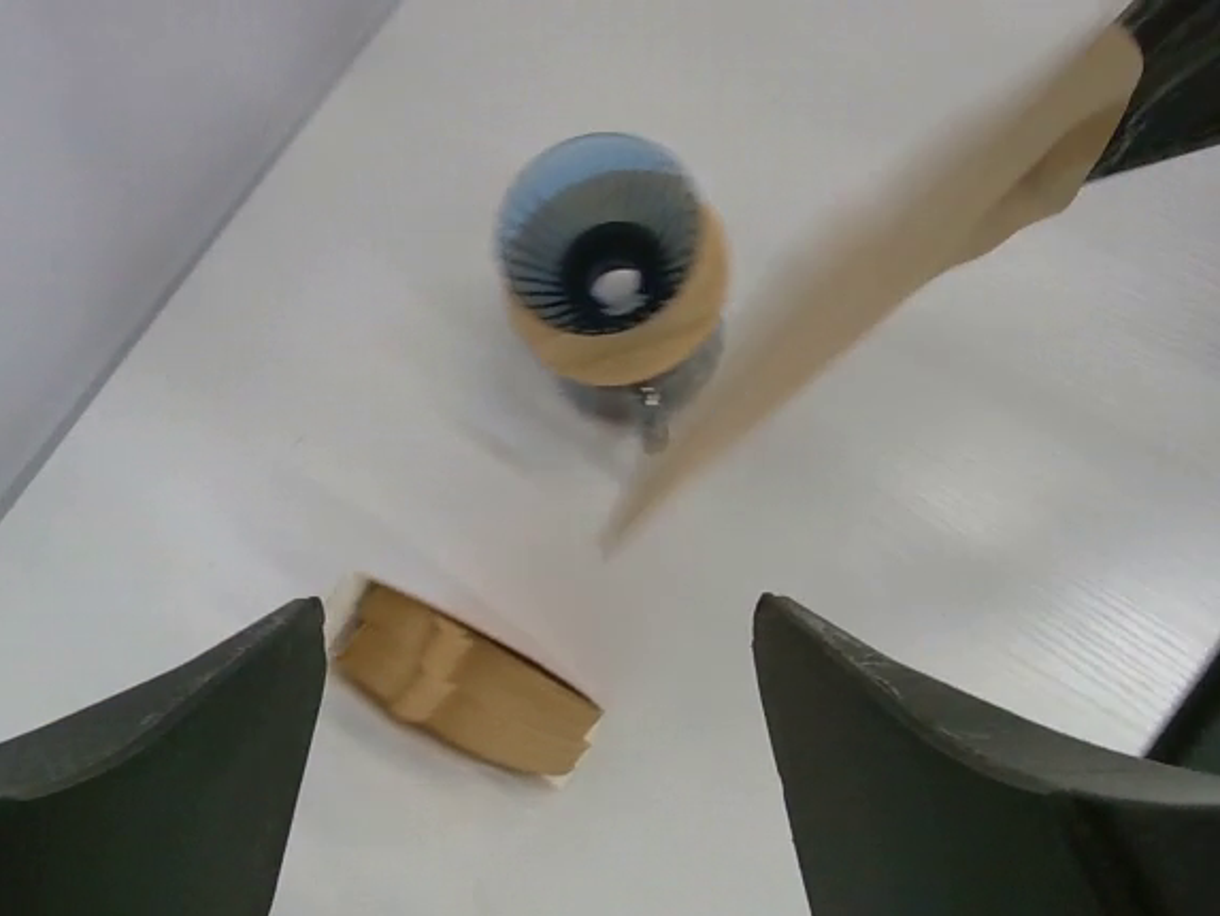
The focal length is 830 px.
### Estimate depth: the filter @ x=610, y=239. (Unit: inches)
Approximately 17.7 in.

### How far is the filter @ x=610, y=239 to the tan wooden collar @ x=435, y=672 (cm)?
Approximately 24.6 cm.

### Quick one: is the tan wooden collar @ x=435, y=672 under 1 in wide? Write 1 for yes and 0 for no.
0

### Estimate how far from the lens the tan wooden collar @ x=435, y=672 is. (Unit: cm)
Approximately 41.3 cm.

